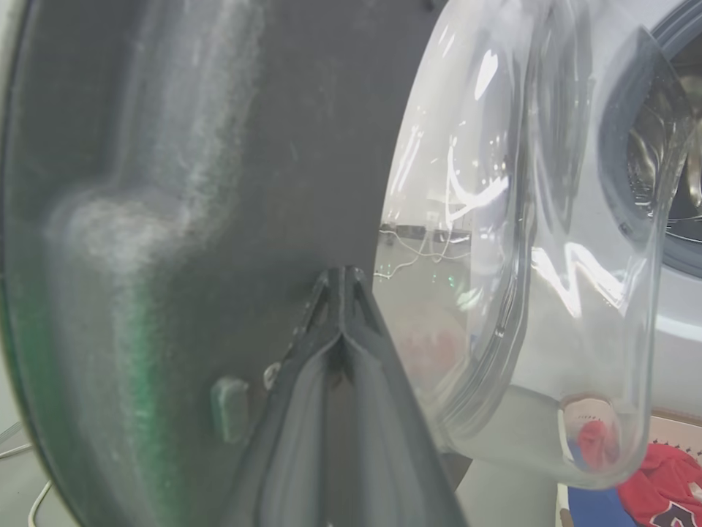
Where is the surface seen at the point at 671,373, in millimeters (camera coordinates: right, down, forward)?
(445, 154, 475)

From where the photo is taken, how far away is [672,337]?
45.2 cm

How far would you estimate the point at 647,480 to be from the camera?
43.9cm

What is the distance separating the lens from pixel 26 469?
0.68 meters

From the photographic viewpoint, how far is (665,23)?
327mm

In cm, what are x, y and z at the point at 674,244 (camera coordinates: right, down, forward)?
(40.5, -2.3, 42.6)

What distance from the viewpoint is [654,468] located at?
0.45m

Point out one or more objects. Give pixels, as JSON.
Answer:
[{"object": "glass bowl", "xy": [536, 257]}]

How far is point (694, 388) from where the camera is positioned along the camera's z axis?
0.47 meters

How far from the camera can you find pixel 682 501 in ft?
1.33

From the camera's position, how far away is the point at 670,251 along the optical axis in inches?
16.80
